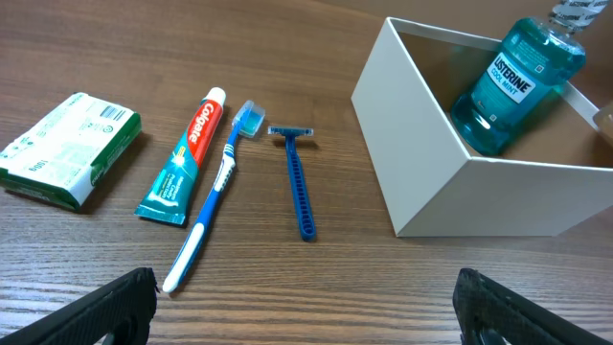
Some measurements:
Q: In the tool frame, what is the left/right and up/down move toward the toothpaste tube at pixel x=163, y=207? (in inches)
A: left: 4.0 in / down: 1.9 in
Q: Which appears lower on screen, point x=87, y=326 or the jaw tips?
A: point x=87, y=326
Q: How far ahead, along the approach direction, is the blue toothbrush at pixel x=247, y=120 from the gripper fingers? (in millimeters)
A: ~215 mm
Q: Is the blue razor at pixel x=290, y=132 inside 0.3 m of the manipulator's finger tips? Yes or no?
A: yes
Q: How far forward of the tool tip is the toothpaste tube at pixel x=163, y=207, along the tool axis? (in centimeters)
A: ~11.7 cm
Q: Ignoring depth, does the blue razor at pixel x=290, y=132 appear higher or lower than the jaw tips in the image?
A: higher
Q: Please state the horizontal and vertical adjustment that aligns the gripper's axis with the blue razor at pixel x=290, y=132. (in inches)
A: left: 0.6 in / down: 0.9 in
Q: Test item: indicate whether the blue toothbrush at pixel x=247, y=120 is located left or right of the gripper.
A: left
